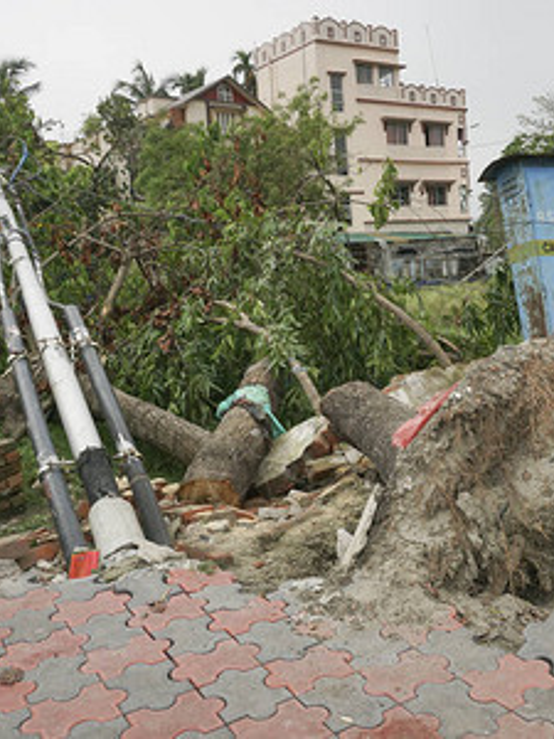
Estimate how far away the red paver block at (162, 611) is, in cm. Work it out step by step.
Opposite edges: (130, 626), (204, 603)
Actual span ≈ 30.1 cm
Span in the image = √((204 − 130)² + (626 − 603)²) = 77 px
Focal length ≈ 730 px
Distance = focal length × actual span ÷ span in the image = 730 × 30.1 ÷ 77 = 285.4 cm
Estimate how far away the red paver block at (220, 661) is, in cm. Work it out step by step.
Opposite edges: (173, 677), (258, 649)
Actual span ≈ 29.9 cm
Span in the image = √((258 − 173)² + (677 − 649)²) = 89 px
Distance = focal length × actual span ÷ span in the image = 730 × 29.9 ÷ 89 = 245.2 cm
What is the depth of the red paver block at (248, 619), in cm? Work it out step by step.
Opposite edges: (210, 628), (281, 606)
Actual span ≈ 28.4 cm
Span in the image = √((281 − 210)² + (628 − 606)²) = 74 px
Distance = focal length × actual span ÷ span in the image = 730 × 28.4 ÷ 74 = 280.2 cm
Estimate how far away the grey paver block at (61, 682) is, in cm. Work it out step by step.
Opposite edges: (26, 681), (96, 675)
Actual span ≈ 22.9 cm
Span in the image = √((96 − 26)² + (681 − 675)²) = 70 px
Distance = focal length × actual span ÷ span in the image = 730 × 22.9 ÷ 70 = 238.8 cm
